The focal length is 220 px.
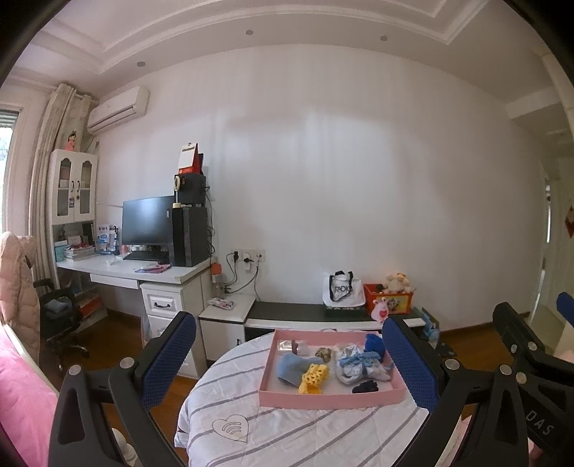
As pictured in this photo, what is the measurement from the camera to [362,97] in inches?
58.23

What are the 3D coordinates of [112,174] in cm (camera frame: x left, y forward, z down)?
(213.1, 191.2, -95.2)

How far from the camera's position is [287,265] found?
70.30 inches

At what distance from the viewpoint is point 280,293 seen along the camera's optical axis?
183.1cm

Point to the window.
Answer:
(7, 137)

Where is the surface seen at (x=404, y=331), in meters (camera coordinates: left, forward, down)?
(-0.050, 0.092, 0.034)

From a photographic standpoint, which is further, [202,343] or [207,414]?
[202,343]

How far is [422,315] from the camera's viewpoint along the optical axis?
1.486 metres

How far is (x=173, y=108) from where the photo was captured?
1689 millimetres

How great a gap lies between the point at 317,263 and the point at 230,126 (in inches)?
53.88

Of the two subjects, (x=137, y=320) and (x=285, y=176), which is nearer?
(x=285, y=176)

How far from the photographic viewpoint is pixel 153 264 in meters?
1.551

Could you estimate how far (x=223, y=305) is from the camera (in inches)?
63.80

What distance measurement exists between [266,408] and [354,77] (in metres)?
2.187

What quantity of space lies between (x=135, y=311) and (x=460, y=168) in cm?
359.2

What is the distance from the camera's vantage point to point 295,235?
1.738 metres

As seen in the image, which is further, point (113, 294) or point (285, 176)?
point (113, 294)

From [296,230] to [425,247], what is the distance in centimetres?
105.4
